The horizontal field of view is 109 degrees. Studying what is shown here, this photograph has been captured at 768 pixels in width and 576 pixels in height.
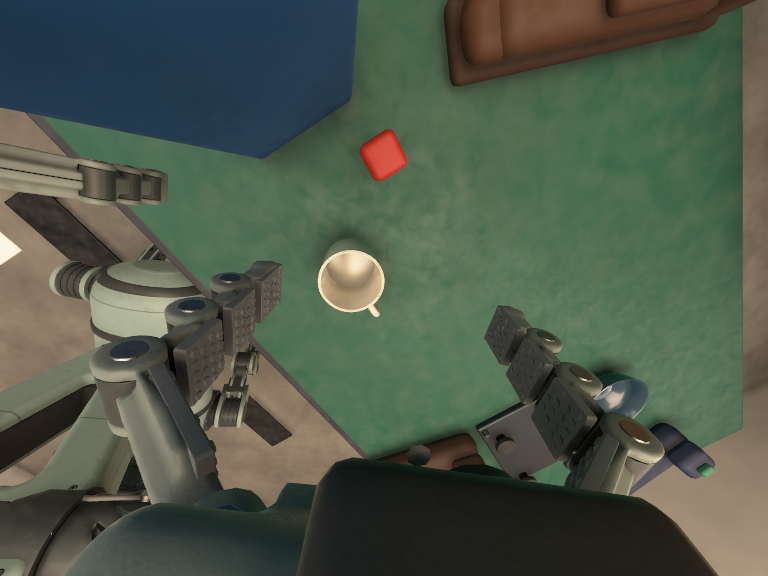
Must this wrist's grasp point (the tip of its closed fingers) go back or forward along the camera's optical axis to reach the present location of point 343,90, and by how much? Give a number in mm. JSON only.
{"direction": "forward", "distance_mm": 181}

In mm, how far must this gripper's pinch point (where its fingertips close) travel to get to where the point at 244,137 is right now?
249

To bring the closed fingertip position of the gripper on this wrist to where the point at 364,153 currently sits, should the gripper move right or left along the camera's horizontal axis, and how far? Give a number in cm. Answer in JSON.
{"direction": "left", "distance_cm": 2.4}

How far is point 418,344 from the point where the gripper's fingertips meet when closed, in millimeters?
440

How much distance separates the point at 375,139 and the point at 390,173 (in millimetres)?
38

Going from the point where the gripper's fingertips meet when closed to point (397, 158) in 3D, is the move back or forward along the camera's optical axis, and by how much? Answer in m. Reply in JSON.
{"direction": "forward", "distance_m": 0.160}

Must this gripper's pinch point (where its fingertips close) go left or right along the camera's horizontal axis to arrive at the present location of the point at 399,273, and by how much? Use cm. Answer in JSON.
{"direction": "right", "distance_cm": 2.6}

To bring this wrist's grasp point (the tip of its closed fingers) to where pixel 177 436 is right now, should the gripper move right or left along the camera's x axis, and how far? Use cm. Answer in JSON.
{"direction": "left", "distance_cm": 4.4}

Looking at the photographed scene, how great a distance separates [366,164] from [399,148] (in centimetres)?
4.1

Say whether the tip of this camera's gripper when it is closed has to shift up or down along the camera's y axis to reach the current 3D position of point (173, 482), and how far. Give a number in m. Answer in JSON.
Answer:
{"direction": "down", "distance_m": 0.029}

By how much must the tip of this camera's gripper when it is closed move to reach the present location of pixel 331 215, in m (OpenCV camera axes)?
(-0.089, -0.127, 0.304)

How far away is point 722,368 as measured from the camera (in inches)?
28.32

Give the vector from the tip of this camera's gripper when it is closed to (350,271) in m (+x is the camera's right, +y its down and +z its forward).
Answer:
(-0.062, -0.037, 0.337)

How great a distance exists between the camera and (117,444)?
44.4 cm

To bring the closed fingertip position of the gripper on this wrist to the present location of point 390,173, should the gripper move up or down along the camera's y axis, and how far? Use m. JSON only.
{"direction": "up", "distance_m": 0.140}

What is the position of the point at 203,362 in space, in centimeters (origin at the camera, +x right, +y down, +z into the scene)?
(-5.6, 2.3, 8.5)

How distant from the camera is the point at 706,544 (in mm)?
1565

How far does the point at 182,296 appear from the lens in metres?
0.642

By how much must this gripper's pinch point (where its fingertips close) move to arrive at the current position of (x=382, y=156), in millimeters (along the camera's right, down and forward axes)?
(-4, -154, 158)
